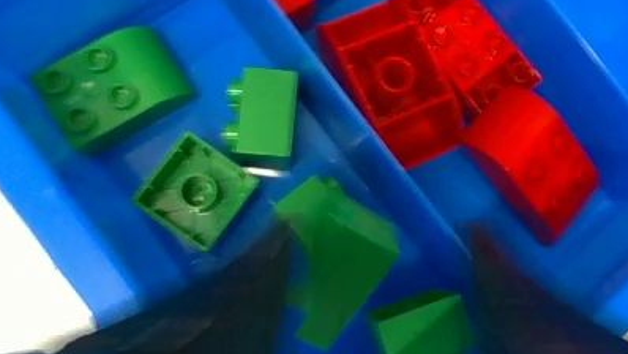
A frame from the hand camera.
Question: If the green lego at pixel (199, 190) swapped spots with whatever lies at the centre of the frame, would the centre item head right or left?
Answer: left

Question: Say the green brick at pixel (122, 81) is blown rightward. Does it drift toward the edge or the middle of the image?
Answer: the middle

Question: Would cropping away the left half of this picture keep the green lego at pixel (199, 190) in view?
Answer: no

